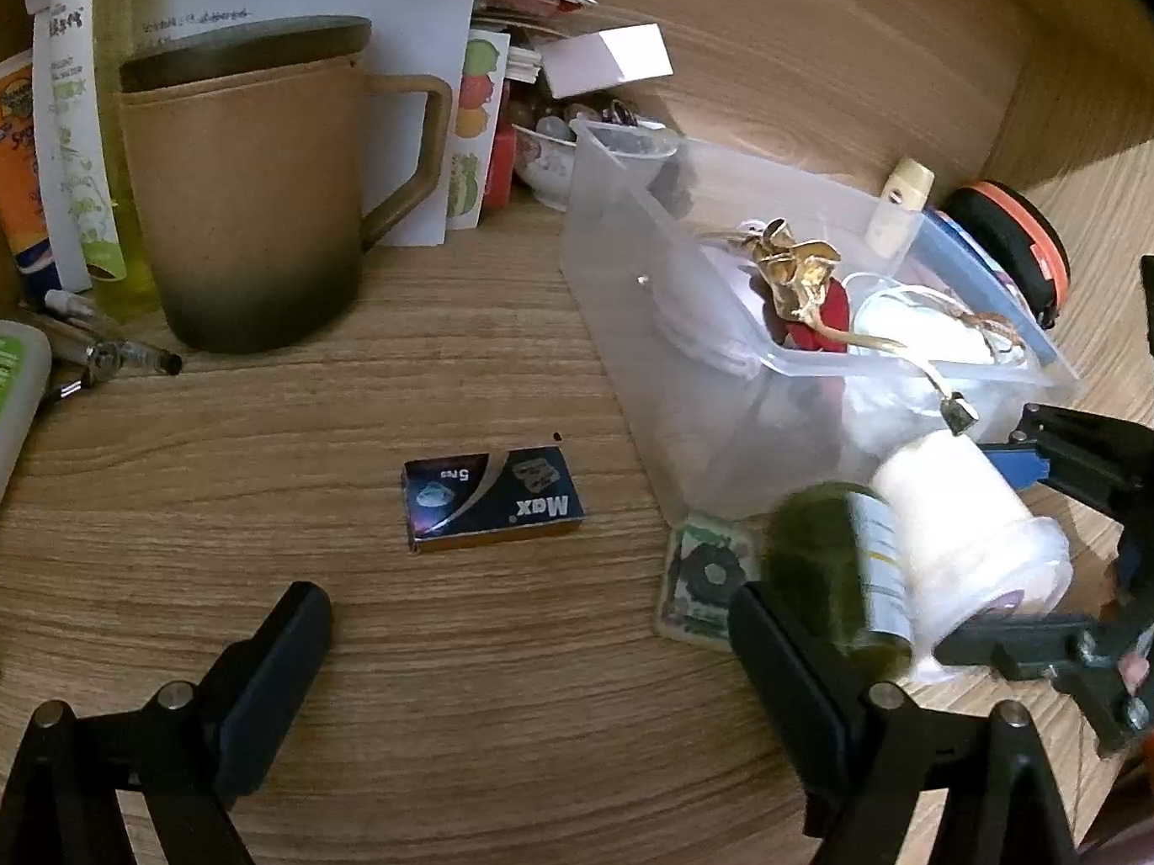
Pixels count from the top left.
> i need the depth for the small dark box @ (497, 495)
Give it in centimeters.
14.3 centimeters.
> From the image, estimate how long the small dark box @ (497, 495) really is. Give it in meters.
0.047 meters.
